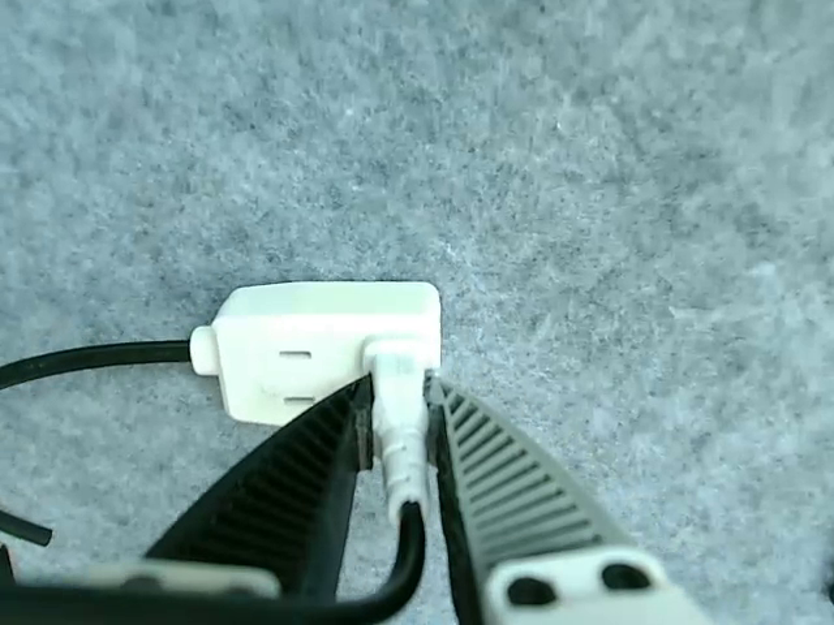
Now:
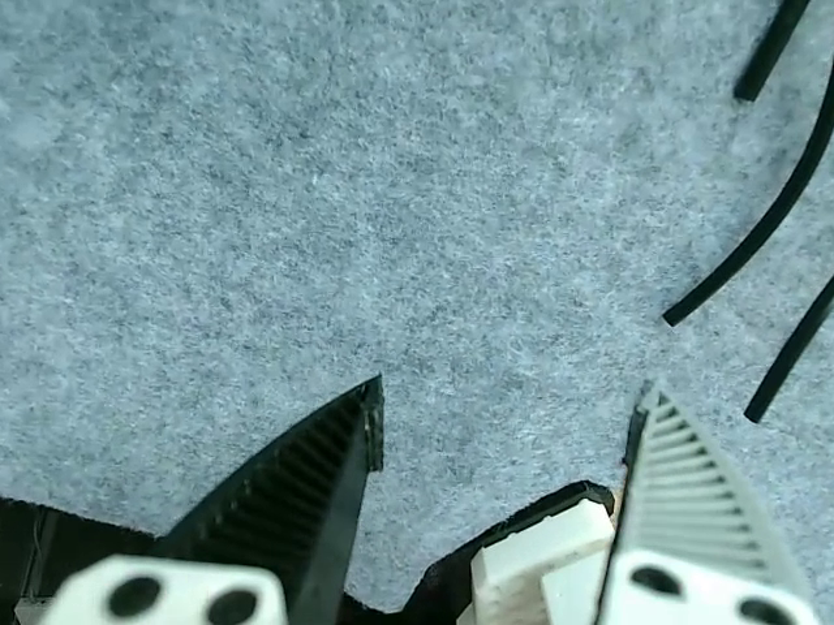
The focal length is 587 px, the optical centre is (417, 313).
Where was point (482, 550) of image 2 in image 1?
out of view
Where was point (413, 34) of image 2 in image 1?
out of view
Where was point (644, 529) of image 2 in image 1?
on the gripper
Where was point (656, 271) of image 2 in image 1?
out of view
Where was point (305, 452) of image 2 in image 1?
on the gripper
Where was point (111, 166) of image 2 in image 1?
out of view
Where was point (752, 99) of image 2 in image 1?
out of view
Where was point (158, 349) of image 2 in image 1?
out of view
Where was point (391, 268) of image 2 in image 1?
out of view
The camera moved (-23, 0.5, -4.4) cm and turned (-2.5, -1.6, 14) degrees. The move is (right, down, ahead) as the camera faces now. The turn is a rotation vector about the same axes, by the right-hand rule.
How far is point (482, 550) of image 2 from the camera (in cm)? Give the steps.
In image 1: out of view, so can't triangulate
Depth by eye ≈ 23.1 cm
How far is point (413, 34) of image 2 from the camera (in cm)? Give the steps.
In image 1: out of view, so can't triangulate
Depth by eye ≈ 14.5 cm
